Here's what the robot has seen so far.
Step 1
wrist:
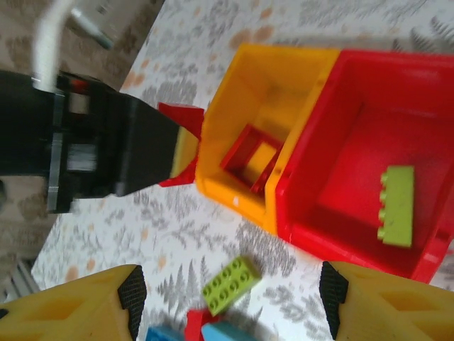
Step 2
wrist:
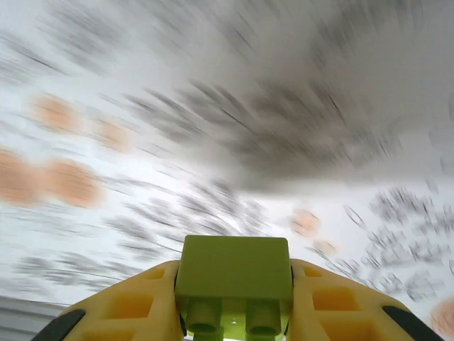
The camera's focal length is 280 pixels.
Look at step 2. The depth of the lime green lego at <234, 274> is 7.3cm.
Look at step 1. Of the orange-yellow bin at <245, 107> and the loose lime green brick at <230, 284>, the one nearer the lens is the loose lime green brick.
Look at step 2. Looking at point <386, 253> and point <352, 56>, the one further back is point <386, 253>.
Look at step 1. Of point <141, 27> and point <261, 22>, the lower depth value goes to point <261, 22>.
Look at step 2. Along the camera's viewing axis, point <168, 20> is 9.8cm out.
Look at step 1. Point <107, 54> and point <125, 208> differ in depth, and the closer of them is point <125, 208>.
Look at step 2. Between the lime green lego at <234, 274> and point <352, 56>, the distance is 8.1cm.
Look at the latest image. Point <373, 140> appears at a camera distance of 10.7cm.
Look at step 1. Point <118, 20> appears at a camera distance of 14.3cm.
